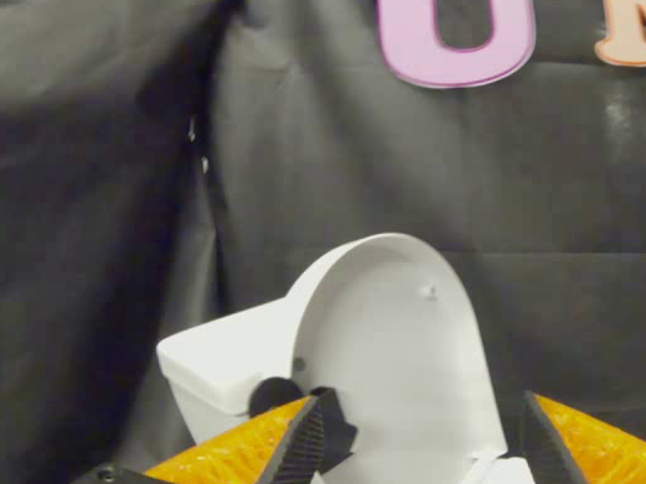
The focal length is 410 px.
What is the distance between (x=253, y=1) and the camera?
0.732 m

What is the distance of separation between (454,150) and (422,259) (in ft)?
0.940

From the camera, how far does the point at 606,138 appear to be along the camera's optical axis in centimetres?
51.1

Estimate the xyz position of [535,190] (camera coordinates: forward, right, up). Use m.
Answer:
(0.584, 0.336, 0.100)

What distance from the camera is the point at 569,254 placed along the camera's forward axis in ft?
1.883

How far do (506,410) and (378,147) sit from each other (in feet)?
2.005

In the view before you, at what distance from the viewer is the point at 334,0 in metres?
0.666

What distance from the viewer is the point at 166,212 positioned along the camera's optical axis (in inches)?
27.24

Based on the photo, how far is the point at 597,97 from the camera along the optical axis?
0.499 metres

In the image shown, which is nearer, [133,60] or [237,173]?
[133,60]

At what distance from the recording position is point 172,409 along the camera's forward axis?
0.541 m

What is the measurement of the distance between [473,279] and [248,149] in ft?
1.636

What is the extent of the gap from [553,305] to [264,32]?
82.4 cm

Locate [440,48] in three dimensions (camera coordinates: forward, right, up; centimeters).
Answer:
(59.7, 17.7, 37.9)

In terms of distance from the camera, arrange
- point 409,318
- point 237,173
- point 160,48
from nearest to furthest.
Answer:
1. point 409,318
2. point 160,48
3. point 237,173

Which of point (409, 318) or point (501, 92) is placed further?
point (501, 92)

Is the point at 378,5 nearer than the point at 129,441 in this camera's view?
No

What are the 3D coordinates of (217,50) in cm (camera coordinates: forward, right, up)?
(75.8, -25.2, 45.6)

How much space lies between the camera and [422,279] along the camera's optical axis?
0.463m

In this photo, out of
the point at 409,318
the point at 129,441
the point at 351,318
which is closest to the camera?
the point at 351,318

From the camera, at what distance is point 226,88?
0.761m

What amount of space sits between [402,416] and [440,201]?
40.6cm

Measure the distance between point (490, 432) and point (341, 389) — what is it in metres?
0.300
